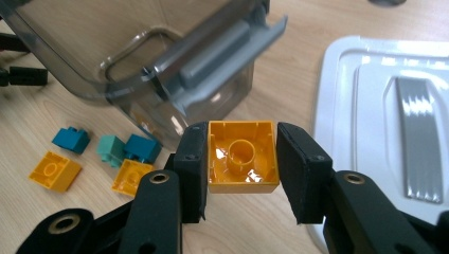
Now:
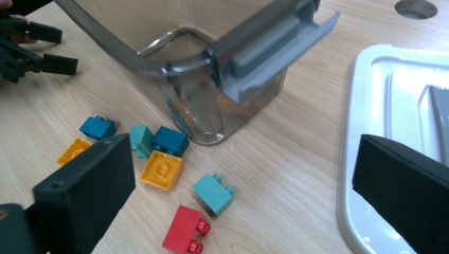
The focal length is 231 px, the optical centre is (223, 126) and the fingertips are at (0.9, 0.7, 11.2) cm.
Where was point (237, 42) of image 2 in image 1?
[182, 55]
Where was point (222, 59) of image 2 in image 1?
[165, 75]
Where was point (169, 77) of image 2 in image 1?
[111, 100]
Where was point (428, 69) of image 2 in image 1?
[395, 59]
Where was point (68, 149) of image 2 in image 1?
[39, 164]
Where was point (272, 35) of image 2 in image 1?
[221, 43]
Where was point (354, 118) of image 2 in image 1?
[321, 114]
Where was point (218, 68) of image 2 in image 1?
[160, 84]
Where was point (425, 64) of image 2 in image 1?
[392, 54]
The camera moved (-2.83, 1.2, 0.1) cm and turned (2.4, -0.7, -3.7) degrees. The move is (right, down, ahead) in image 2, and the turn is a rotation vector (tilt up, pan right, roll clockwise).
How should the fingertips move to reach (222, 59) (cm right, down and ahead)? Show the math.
Same point in image 1: (165, 75)
Lens distortion: small
Without the rotation = (165, 75) rotated by (-2.4, 0.7, 3.7) degrees = (172, 82)
Parallax in x = 172 - 222 = -50 px
Pixels from centre = 172 - 223 = -51 px
Depth = (focal length * move right - pixels from centre * move ahead) / parallax = (231 * (-2.83) - (-51) * 0.1) / (-50) = (-653.73 - (-5.1)) / (-50) = -648.63 / (-50) = 13.0 cm
Right of the camera = (x - centre x) * depth / focal length = (222 - 223) * 13.0 / 231 = -0.1 cm
Down from the camera = (y - centre y) * depth / focal length = (59 - 126) * 13.0 / 231 = -3.8 cm
From the fingertips = (right, down, depth) - fingertips = (-0.1, -3.8, 13.0) - (0.9, 0.7, 11.2) = (-1.0, -4.5, 1.8) cm
Would the fingertips close on that exact spot? no
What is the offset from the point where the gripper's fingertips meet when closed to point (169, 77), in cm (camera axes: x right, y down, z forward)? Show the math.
Same point in image 1: (111, 100)
Lens distortion: small
Without the rotation = (111, 100) rotated by (-2.4, 0.7, 3.7) degrees = (117, 103)
Parallax in x = 117 - 169 = -52 px
Pixels from centre = 117 - 223 = -106 px
Depth = (focal length * move right - pixels from centre * move ahead) / parallax = (231 * (-2.83) - (-106) * 0.1) / (-52) = (-653.73 - (-10.6)) / (-52) = -643.13 / (-52) = 12.4 cm
Right of the camera = (x - centre x) * depth / focal length = (169 - 223) * 12.4 / 231 = -2.9 cm
Down from the camera = (y - centre y) * depth / focal length = (77 - 126) * 12.4 / 231 = -2.6 cm
From the fingertips = (right, down, depth) - fingertips = (-2.9, -2.6, 12.4) - (0.9, 0.7, 11.2) = (-3.8, -3.3, 1.2) cm
Would the fingertips close on that exact spot? no
